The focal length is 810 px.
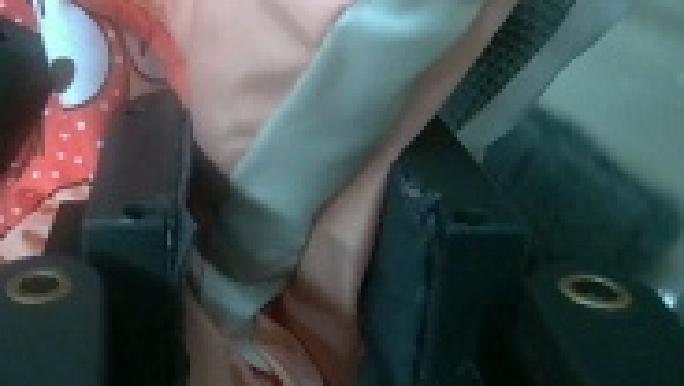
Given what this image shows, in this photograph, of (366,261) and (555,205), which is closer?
(366,261)

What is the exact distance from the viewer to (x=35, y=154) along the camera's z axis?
0.103 m

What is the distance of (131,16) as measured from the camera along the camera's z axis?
10.1cm

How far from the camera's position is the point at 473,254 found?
0.077 metres

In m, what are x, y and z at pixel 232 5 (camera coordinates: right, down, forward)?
(-0.010, -0.018, 0.076)

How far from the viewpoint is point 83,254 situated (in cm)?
6.9

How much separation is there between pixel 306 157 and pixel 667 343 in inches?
1.35

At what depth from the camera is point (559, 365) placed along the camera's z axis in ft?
0.221

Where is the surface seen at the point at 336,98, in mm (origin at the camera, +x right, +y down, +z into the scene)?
(-1, -9, 76)

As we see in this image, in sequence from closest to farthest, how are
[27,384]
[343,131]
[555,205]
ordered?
[27,384] → [343,131] → [555,205]

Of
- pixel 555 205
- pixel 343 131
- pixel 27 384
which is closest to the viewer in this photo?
pixel 27 384

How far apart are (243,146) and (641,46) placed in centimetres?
16.4

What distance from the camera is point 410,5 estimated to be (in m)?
0.069

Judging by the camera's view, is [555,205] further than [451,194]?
Yes

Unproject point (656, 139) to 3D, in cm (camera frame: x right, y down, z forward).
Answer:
(7.3, -1.3, 20.8)

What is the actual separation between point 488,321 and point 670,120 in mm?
146

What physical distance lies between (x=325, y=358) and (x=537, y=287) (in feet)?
0.105

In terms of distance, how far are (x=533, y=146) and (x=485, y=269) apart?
138 millimetres

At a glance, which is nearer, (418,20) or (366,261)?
(418,20)

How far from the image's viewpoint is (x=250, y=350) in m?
0.093

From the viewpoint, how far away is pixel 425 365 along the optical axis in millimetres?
82

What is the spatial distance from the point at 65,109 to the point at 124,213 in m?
0.039

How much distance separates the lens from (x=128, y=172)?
0.076 metres
